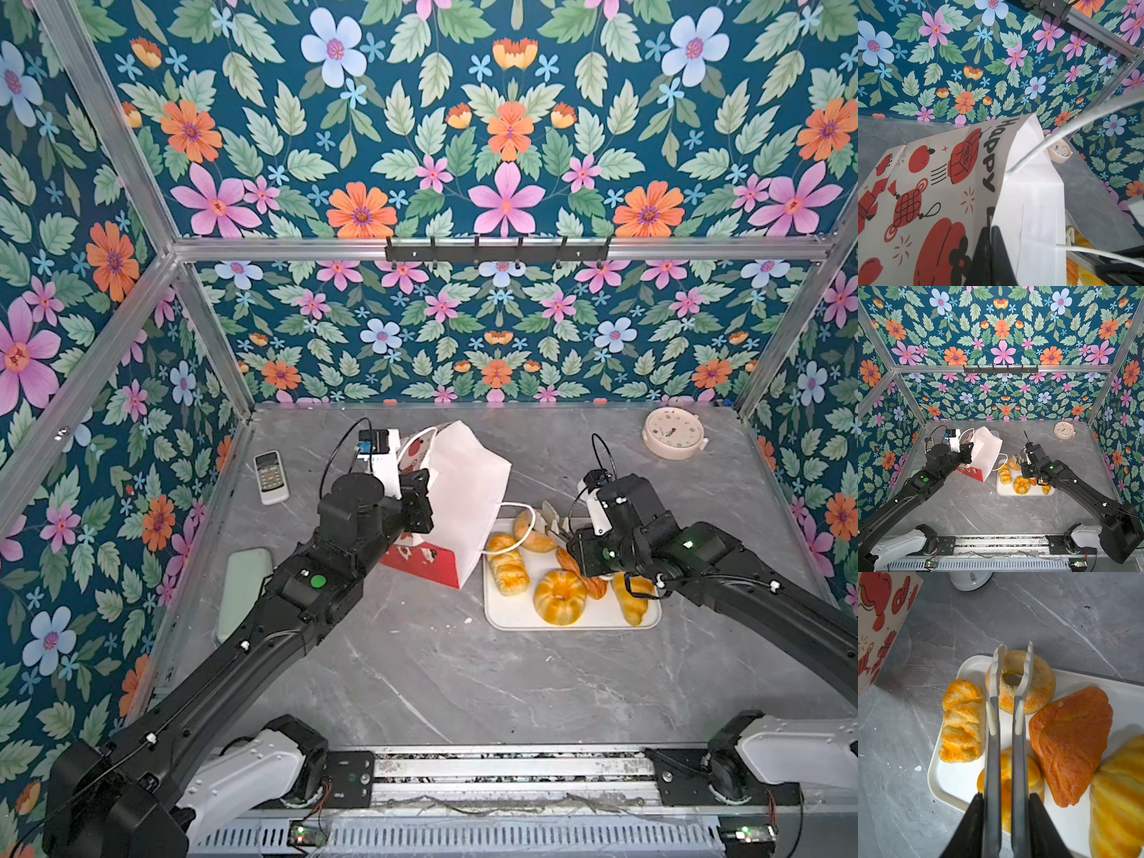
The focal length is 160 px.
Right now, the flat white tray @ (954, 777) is eighteen centimetres from the gripper tips.
